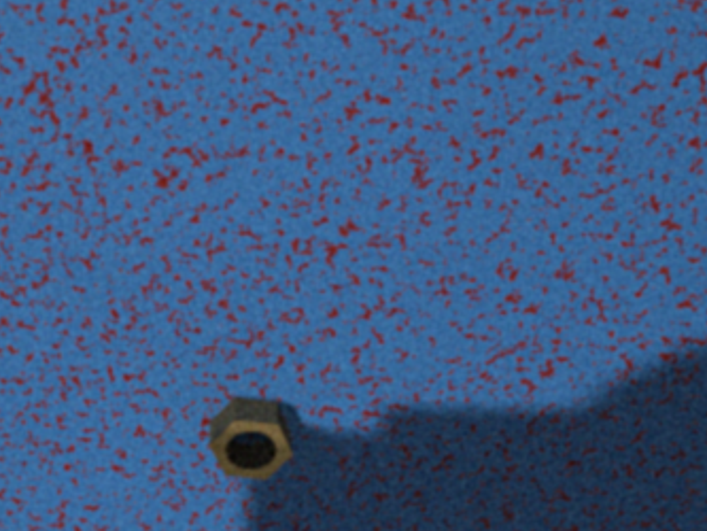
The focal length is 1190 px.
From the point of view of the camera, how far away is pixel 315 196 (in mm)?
141

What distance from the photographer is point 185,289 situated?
0.15 metres

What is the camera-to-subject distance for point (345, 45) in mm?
131

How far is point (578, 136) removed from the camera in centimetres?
14.0

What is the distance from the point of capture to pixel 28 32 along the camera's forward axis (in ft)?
0.42

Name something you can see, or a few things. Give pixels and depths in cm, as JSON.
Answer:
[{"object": "nut", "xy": [249, 455], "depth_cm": 15.8}]

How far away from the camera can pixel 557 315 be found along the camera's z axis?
15.4 centimetres
